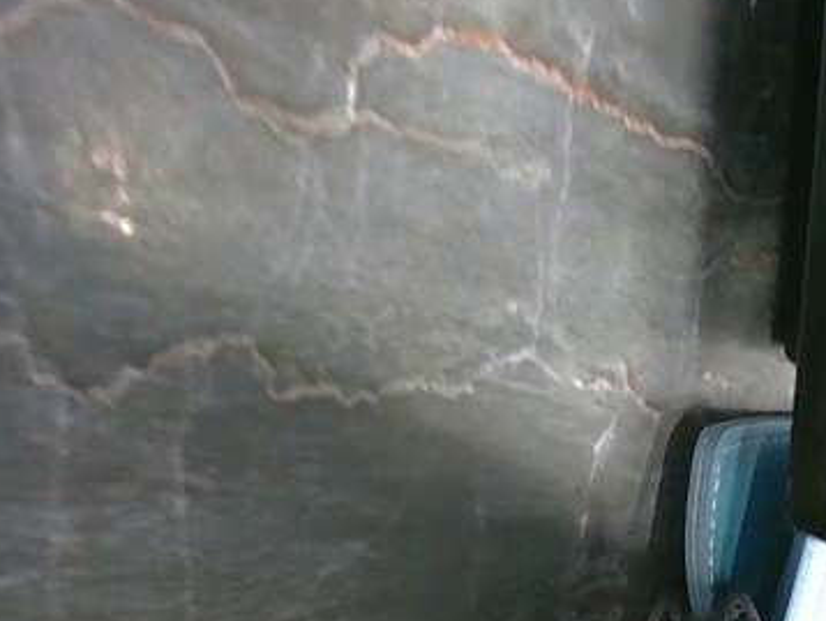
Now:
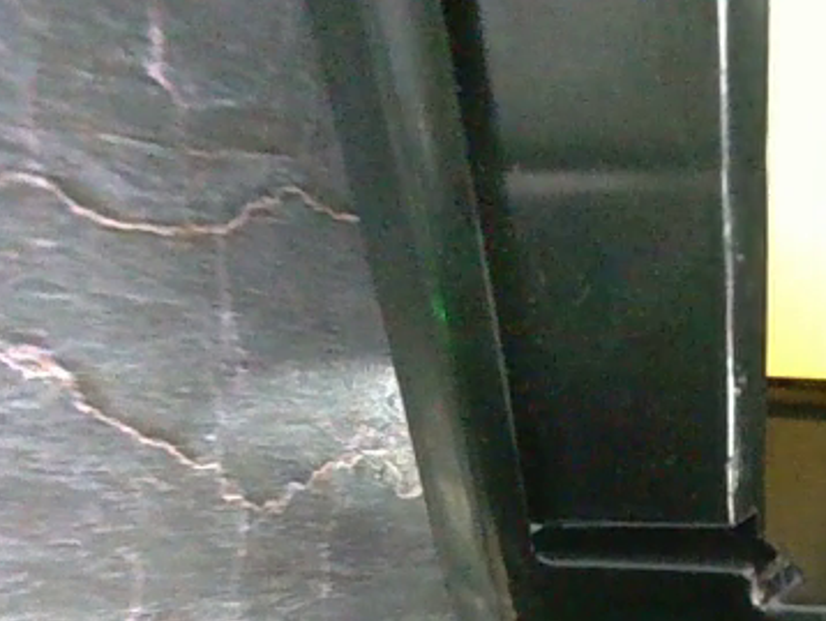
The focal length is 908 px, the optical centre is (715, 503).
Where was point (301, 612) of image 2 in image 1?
[150, 531]
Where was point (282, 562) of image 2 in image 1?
[121, 466]
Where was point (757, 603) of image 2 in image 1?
moved
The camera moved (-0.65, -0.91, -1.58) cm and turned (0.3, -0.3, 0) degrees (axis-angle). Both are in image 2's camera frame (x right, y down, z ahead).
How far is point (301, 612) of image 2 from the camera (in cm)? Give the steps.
Match in image 1: (150, 531)
Lens distortion: small
Without the rotation = (150, 531) rotated by (-0.3, 0.3, 0) degrees = (156, 536)
Shift in x = 156 − 301 = -145 px
Pixels from centre = 156 − 715 = -559 px
Depth = (focal length × move right − pixels from centre × move ahead) / shift = (908 × (-0.65) − (-559) × (-1.58)) / (-145) = (-590.2 − 883.22) / (-145) = -1473.42 / (-145) = 10.2 cm
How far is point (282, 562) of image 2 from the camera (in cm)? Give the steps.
Match in image 1: (121, 466)
Lens distortion: small
Without the rotation = (121, 466) rotated by (-0.3, 0.3, 0) degrees = (128, 471)
Shift in x = 128 − 282 = -154 px
Pixels from centre = 128 − 715 = -587 px
Depth = (focal length × move right − pixels from centre × move ahead) / shift = (908 × (-0.65) − (-587) × (-1.58)) / (-154) = (-590.2 − 927.46) / (-154) = -1517.66 / (-154) = 9.9 cm
